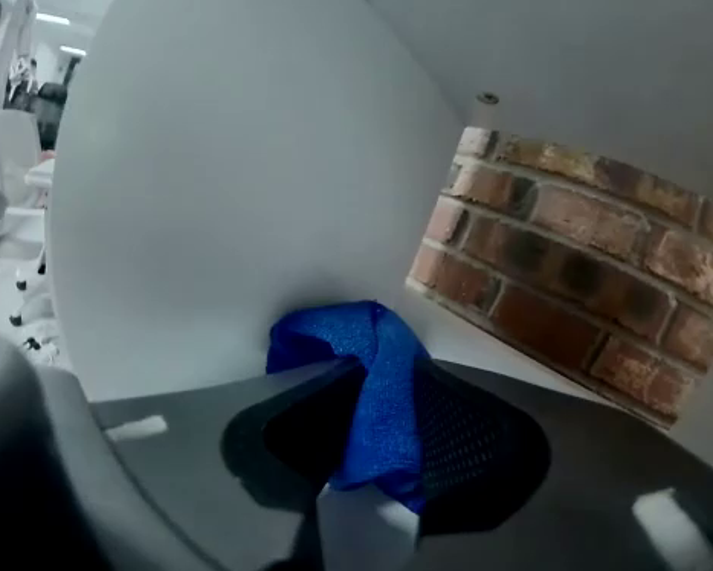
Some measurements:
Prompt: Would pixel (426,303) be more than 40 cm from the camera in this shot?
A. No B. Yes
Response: A. No

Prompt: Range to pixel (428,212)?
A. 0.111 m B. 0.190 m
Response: B. 0.190 m

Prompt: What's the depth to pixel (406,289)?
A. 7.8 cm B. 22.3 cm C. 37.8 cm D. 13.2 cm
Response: B. 22.3 cm

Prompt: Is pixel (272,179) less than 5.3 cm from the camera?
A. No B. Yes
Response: A. No

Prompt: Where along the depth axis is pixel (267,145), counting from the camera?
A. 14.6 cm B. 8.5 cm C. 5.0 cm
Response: B. 8.5 cm

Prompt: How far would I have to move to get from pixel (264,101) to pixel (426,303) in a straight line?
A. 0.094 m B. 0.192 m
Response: B. 0.192 m

